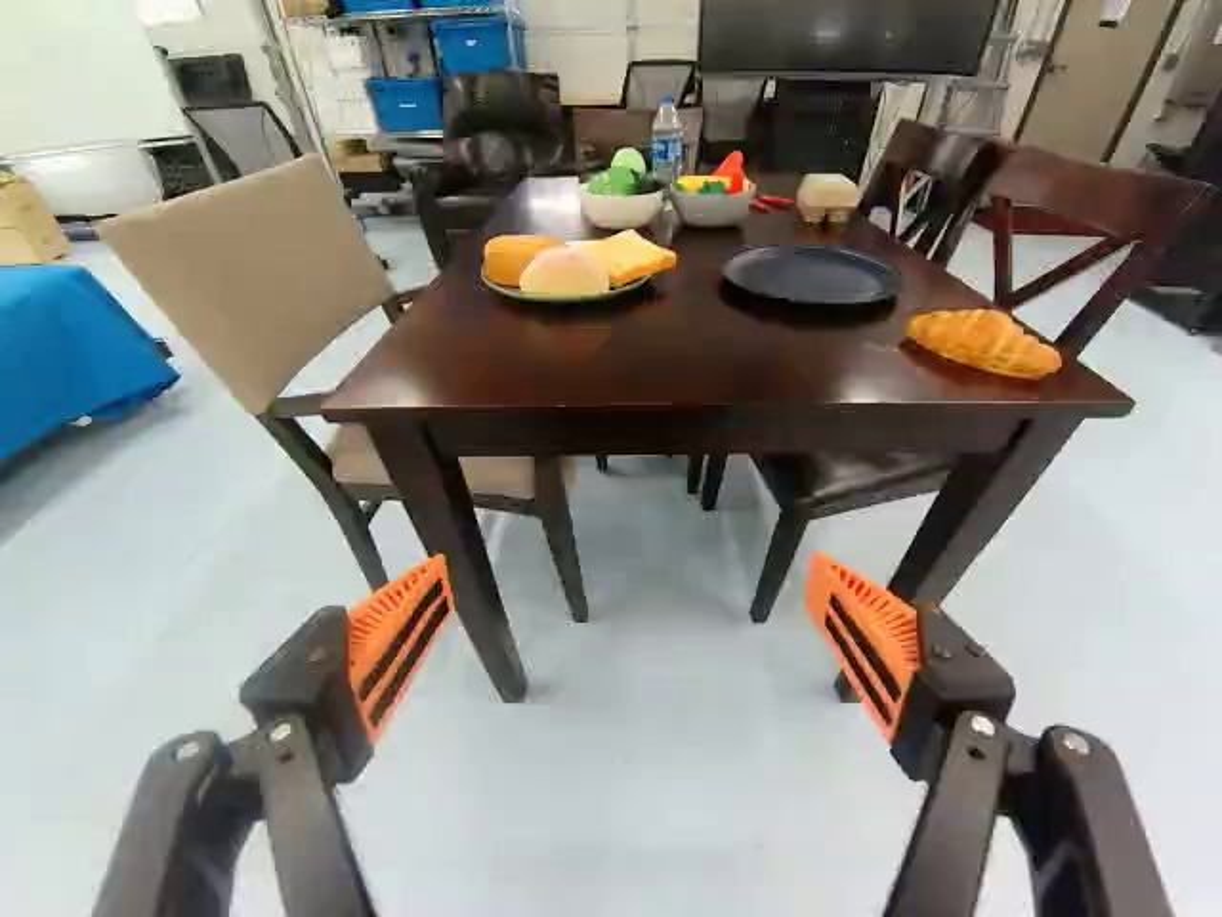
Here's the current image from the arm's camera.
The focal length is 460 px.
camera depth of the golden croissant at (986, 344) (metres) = 0.457
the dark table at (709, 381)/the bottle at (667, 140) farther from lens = bottle
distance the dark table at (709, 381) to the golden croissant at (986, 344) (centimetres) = 28.4
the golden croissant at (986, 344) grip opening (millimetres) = 68
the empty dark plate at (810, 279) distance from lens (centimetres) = 67.4
